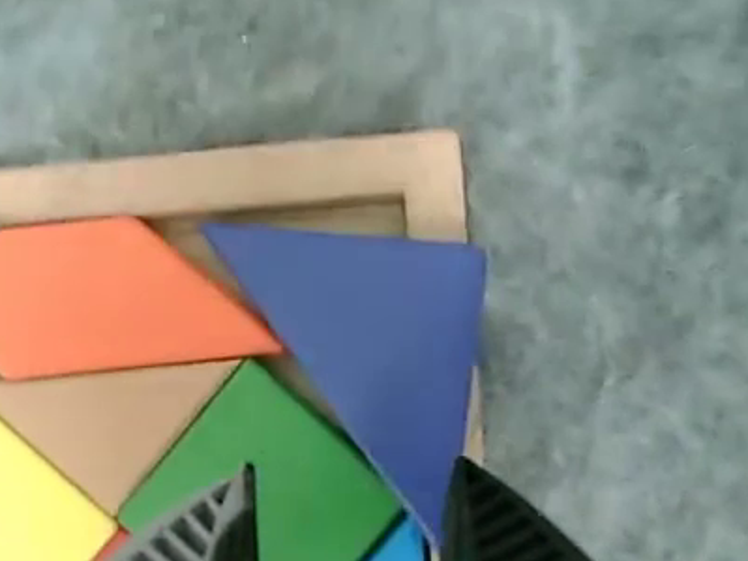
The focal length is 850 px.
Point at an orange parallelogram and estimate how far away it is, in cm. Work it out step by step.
Location: (59, 291)
Opposite edges: (60, 221), (75, 373)
Span in pixels = √((75 − 60)² + (373 − 221)²) = 153 px
Actual span ≈ 2.5 cm
Distance = focal length × actual span / span in pixels = 850 × 2.5 / 153 = 13.9 cm
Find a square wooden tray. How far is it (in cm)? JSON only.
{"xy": [134, 188], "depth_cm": 14.4}
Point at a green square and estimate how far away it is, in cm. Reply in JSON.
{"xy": [274, 479], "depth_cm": 14.0}
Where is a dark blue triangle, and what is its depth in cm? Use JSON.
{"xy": [368, 329], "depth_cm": 13.9}
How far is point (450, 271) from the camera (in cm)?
14.0
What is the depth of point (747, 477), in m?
0.143
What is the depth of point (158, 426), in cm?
14.1
